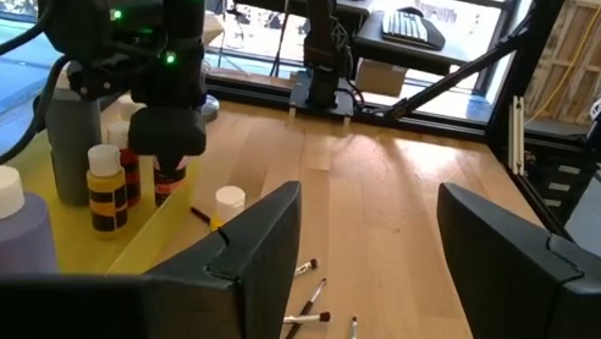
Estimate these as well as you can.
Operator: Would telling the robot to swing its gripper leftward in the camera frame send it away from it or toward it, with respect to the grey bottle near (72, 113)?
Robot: toward it
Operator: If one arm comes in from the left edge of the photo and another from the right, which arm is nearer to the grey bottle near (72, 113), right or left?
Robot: left
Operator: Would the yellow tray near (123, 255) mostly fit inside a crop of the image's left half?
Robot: yes
